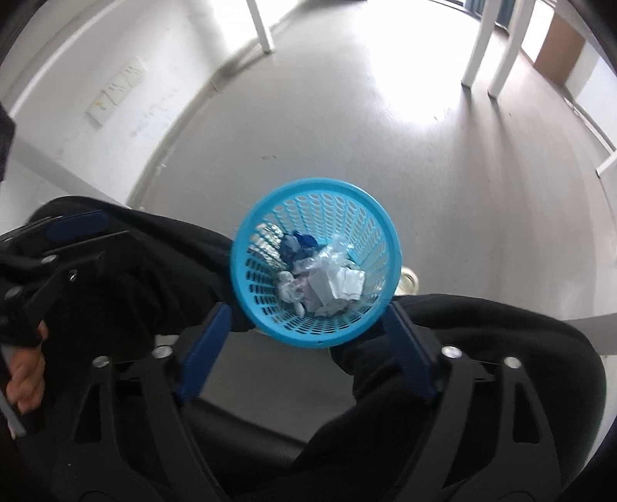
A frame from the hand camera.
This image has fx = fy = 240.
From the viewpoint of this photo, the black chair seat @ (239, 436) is 6.4 inches away.
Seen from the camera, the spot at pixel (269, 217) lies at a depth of 16.4 inches.
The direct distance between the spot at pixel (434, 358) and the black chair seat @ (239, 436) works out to 7.9 inches.
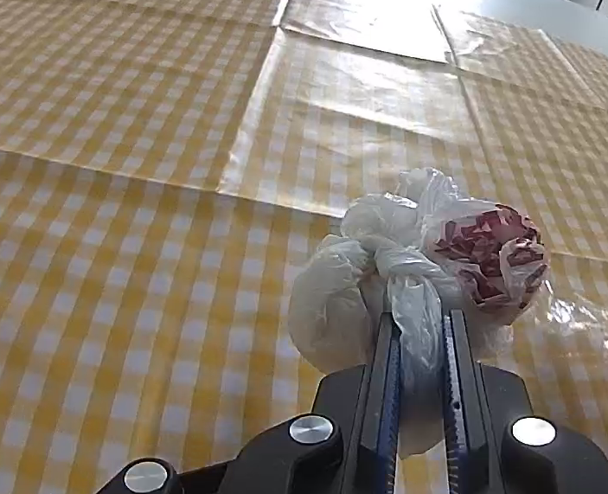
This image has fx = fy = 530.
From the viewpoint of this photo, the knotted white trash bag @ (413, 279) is 4.9 inches away.
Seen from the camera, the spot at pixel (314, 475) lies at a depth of 3.1 inches.
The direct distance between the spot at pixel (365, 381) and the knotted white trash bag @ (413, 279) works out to 1.4 inches.
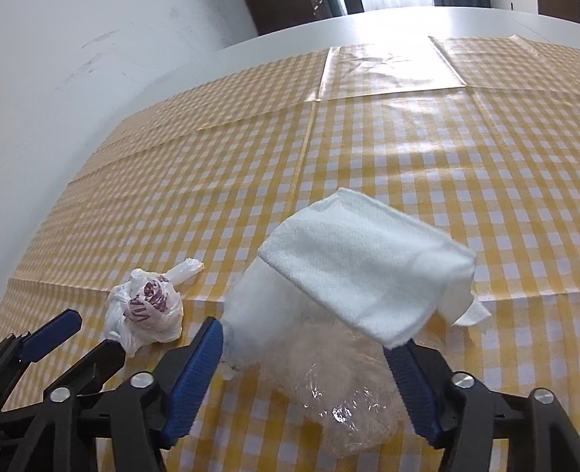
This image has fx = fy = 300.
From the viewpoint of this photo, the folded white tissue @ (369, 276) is 3.6 inches away.
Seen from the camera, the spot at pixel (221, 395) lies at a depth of 6.5 inches.
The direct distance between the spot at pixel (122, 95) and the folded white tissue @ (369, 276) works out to 43.2 inches.
